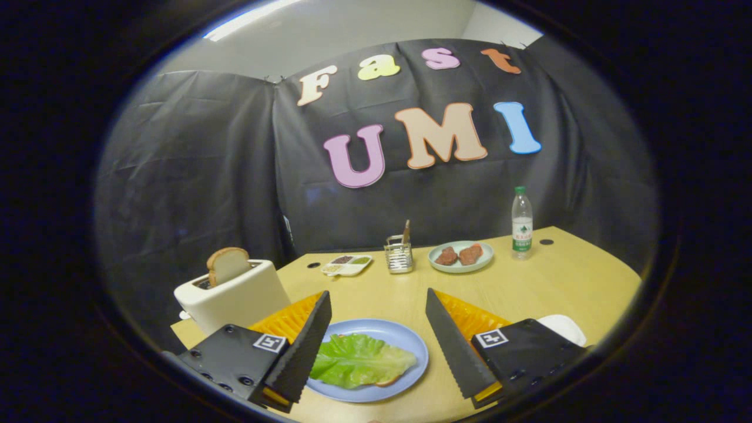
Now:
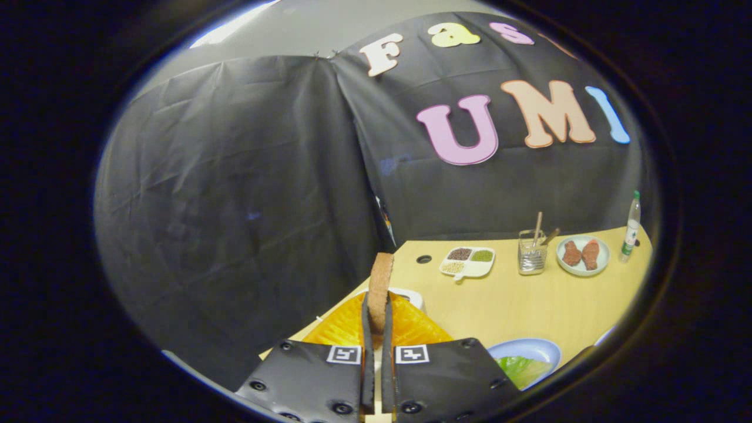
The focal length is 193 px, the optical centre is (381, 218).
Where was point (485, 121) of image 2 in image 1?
[376, 148]
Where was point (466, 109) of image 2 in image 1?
[362, 138]
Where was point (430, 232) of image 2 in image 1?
[327, 247]
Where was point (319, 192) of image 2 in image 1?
[233, 203]
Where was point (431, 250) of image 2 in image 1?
[322, 259]
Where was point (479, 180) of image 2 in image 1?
[366, 198]
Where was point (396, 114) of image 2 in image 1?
[308, 141]
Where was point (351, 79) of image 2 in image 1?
[283, 106]
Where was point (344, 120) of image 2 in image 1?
[266, 143]
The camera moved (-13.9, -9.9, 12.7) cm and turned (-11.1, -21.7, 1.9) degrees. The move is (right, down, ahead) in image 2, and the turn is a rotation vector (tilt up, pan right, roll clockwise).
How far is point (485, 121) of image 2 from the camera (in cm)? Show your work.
Match in image 1: (376, 148)
Lens distortion: too large to triangulate
Depth ≈ 57.0 cm
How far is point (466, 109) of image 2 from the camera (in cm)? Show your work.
Match in image 1: (362, 138)
Lens distortion: too large to triangulate
Depth ≈ 58.9 cm
